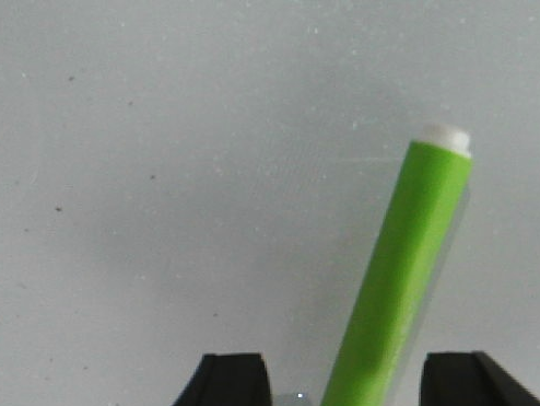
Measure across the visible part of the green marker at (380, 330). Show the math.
Real size ≈ 1.5 cm
Opposite edges: (350, 320), (406, 339)
Apparent size = √((406 − 350)² + (339 − 320)²) = 59 px
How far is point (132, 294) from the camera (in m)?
0.155
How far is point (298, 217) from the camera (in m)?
0.147
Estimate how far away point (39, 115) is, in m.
0.152
